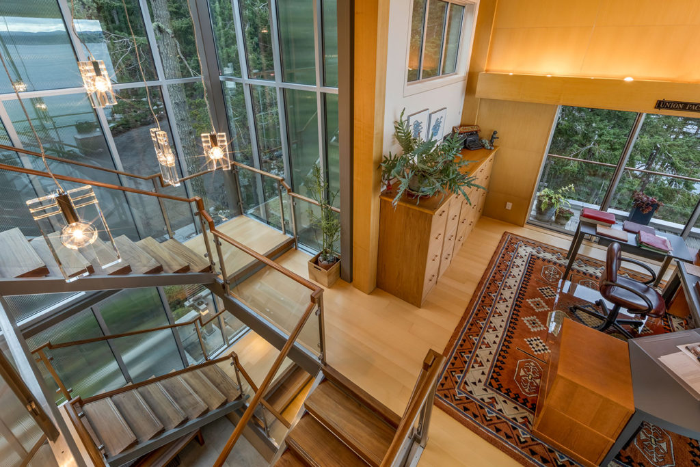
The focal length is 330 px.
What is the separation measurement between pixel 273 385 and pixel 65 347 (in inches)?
117

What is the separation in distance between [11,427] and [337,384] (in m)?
2.36

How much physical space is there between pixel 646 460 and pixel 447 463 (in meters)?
1.66

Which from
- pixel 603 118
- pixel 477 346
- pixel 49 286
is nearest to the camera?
pixel 49 286

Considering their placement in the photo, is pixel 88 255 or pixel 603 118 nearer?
pixel 88 255

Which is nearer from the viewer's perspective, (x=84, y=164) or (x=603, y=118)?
(x=84, y=164)

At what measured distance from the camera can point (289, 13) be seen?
13.4ft

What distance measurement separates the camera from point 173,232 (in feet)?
15.3

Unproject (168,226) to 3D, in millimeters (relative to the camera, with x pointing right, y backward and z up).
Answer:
(-2544, -4625, 96)

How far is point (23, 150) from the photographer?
3.33 m

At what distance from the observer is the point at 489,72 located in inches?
209

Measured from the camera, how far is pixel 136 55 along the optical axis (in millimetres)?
4281

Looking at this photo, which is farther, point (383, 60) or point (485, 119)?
point (485, 119)

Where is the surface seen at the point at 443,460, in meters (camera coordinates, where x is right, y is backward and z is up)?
(0.77, -2.71, -1.86)

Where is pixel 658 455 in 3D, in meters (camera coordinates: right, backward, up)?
(2.59, -2.77, -1.86)

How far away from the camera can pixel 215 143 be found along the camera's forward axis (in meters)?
3.41

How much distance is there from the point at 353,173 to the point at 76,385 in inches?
182

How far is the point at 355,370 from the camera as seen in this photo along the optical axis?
331 centimetres

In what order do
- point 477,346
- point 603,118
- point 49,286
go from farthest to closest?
1. point 603,118
2. point 477,346
3. point 49,286

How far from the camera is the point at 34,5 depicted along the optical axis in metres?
3.46

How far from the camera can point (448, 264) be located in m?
4.81

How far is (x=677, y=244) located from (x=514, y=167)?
233 centimetres

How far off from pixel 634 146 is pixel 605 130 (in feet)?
1.44
